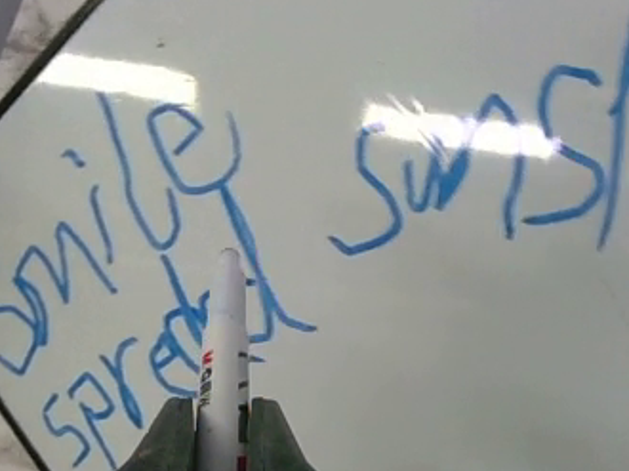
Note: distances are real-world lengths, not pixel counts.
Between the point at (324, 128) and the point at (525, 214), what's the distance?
About 0.078 meters.
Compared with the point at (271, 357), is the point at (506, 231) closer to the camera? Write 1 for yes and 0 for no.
1
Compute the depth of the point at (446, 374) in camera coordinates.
Maybe 0.279 meters.
